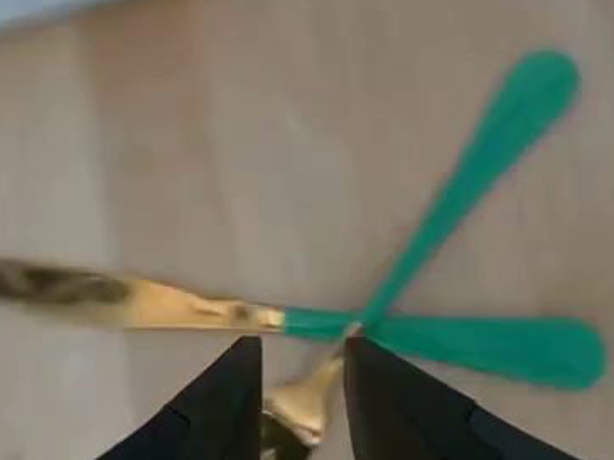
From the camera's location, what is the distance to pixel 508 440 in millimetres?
64

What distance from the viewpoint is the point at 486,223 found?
0.636 ft

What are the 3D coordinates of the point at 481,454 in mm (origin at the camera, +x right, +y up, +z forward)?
(19, -25, 61)

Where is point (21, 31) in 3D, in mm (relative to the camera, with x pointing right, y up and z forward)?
(-122, 85, 228)

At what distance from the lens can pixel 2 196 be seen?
0.215 meters

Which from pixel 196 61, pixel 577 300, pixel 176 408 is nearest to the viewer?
pixel 176 408

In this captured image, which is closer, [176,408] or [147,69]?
[176,408]

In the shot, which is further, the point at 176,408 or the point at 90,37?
the point at 90,37

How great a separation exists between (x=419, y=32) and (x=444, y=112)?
3.2 centimetres

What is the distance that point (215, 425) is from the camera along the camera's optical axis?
6.5 centimetres

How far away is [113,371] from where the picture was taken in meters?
0.197

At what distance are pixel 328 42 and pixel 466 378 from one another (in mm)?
131

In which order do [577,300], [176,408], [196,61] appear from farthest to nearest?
1. [196,61]
2. [577,300]
3. [176,408]

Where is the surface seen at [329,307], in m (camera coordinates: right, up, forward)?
(0.008, -0.028, 0.194)

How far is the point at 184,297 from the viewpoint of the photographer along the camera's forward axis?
198mm

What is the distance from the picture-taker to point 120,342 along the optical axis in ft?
0.652

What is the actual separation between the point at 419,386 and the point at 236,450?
3.0 centimetres

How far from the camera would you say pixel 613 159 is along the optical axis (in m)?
0.194

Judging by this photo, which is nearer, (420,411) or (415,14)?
(420,411)

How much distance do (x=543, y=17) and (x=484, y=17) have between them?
20mm

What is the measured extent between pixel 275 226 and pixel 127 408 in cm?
8.7

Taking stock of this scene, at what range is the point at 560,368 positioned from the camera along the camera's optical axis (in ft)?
0.596
